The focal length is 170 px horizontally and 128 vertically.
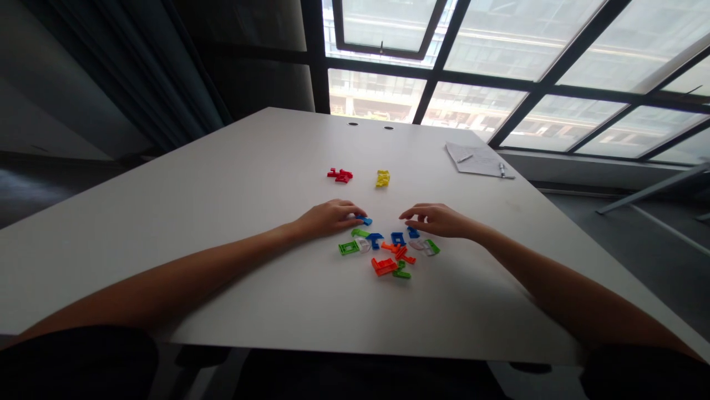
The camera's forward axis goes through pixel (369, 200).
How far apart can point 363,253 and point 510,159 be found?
1.928 meters

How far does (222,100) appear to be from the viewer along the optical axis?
1370mm

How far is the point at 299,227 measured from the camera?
12.45 inches

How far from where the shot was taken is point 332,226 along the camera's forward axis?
342 millimetres

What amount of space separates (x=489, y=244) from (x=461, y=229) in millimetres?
52

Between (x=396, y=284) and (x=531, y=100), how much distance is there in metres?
2.018

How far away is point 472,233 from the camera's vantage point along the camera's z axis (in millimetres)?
300

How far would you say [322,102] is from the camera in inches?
55.02

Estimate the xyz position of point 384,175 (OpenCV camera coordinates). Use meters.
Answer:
(0.046, -0.102, 0.543)

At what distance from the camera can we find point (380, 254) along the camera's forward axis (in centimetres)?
34.0

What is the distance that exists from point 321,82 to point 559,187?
2703 mm

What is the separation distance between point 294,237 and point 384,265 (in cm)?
17.5

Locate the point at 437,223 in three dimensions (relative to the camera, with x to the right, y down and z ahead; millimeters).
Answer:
(129, 61, 328)

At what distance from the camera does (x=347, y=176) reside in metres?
0.521

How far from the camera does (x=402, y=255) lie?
340 millimetres

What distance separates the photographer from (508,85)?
4.132ft

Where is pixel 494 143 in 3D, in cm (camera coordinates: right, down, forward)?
(121.8, -72.9, 168.0)
